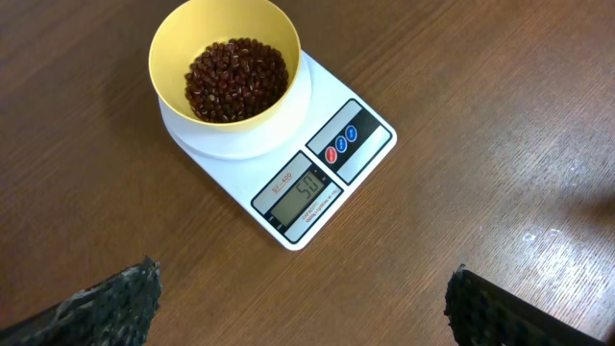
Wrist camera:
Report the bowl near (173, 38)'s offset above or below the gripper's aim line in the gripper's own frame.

Up 59 millimeters

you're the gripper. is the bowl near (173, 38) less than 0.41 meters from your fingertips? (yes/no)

Yes

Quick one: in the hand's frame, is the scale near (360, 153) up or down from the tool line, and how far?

Down 41 millimeters

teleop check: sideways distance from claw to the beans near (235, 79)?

Left 63 millimeters

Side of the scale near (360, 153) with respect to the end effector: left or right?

Right

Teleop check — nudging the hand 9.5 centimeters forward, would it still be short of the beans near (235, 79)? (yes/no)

Yes

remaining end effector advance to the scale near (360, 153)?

204 millimeters

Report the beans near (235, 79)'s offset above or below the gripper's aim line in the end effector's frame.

Up 26 millimeters

